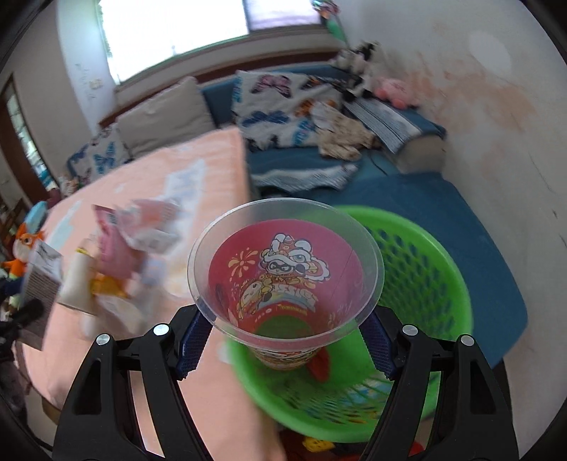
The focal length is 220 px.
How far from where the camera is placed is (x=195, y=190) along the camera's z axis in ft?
1.197

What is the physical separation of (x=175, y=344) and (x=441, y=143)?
998 mm

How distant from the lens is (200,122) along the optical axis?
103.3 cm

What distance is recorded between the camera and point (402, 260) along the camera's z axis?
0.903 feet

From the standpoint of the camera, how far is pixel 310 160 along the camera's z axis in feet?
2.981

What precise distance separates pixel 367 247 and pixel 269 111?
43.64 inches

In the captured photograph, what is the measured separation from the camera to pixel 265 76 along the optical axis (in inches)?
37.29

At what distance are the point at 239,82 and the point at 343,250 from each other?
120.9 centimetres

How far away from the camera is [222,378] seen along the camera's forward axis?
0.165 metres

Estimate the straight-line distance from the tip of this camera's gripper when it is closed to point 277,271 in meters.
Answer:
0.015

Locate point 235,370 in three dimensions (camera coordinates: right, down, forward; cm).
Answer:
(-4.6, 13.2, 16.9)

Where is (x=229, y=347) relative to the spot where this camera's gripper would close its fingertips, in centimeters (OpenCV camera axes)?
(-5.5, 7.8, 5.5)

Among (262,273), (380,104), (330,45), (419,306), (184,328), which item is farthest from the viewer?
(330,45)

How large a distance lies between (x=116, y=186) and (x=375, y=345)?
642mm

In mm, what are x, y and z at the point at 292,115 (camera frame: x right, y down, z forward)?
(38, -574, 1004)

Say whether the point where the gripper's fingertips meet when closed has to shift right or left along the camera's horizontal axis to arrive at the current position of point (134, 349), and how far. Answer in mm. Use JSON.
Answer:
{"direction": "left", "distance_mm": 60}

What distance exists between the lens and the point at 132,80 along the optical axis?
1277mm

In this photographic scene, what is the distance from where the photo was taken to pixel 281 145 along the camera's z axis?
1.009m

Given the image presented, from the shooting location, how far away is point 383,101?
2.802 ft

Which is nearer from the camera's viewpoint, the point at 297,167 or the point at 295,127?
the point at 297,167

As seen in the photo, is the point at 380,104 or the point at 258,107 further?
the point at 258,107

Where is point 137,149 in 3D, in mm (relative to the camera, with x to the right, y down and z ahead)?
(-915, -489, 1057)

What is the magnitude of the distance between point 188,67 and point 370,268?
207.9cm

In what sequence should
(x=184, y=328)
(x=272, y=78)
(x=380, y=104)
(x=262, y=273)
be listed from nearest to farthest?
(x=184, y=328) < (x=262, y=273) < (x=380, y=104) < (x=272, y=78)

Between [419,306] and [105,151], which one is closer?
[419,306]

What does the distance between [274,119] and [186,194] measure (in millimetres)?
833

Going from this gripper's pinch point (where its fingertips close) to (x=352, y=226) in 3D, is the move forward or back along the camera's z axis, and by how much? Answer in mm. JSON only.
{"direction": "back", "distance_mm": 18}
